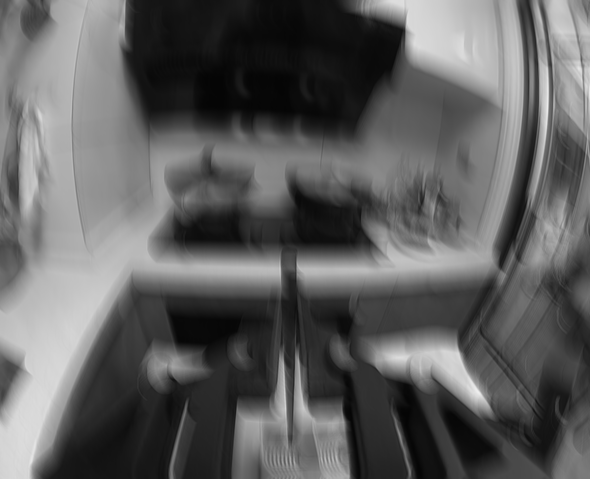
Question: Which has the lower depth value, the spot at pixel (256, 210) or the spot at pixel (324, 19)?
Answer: the spot at pixel (324, 19)

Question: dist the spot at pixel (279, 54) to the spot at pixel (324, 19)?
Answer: roughly 18.1 centimetres

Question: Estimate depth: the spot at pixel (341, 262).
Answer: roughly 76.6 centimetres

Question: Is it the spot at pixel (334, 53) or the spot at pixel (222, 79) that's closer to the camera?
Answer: the spot at pixel (334, 53)

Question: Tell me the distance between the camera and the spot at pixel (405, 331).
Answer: roughly 88.1 centimetres

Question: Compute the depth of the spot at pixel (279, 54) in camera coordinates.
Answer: roughly 64.7 centimetres

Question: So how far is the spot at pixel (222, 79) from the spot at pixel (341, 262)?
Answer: roughly 75.8 centimetres

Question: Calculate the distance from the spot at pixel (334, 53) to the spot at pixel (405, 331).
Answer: roughly 99.3 centimetres

